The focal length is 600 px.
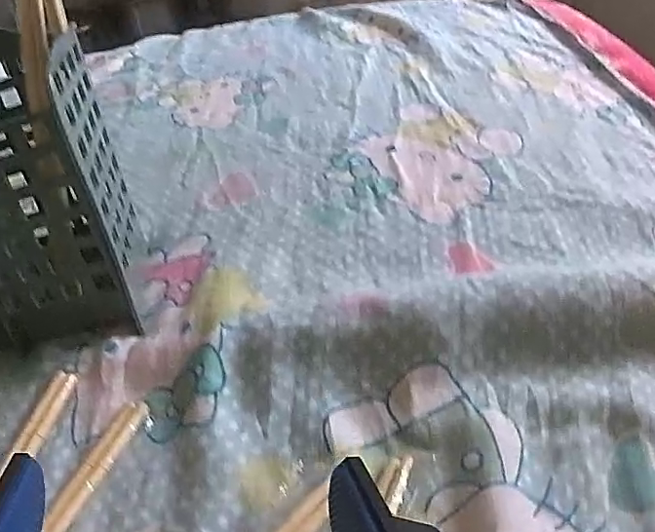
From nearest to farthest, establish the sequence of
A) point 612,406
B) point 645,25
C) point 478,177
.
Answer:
point 612,406 < point 478,177 < point 645,25

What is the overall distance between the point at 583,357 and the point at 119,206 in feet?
0.671

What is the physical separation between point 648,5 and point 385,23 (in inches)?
39.55

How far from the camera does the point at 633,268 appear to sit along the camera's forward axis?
0.226 meters

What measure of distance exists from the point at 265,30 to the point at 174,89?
0.144 meters

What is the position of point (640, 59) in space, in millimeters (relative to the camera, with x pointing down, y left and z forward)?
(-166, -261, 416)

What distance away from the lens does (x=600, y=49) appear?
0.437 metres

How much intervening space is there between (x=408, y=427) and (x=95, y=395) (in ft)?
0.399

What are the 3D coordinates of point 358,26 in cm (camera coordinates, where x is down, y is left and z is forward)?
(-21.8, -3.6, 52.2)

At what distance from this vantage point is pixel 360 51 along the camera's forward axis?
1.547ft

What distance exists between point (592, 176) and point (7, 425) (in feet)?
1.009

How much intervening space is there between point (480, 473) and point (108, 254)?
0.530ft

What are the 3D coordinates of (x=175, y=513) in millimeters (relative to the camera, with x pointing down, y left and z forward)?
(81, 47, 178)

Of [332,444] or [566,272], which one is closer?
[332,444]

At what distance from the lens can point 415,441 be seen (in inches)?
7.60

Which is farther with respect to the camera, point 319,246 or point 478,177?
point 478,177

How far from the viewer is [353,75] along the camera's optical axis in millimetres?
433

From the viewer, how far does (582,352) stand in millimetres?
211

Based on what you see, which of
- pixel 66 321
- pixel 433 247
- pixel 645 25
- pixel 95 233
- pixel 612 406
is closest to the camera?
pixel 612 406

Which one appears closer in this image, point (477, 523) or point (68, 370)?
point (477, 523)

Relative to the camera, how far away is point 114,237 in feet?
0.789

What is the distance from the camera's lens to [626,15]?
1.196 metres

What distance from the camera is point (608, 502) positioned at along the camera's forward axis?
0.166 m
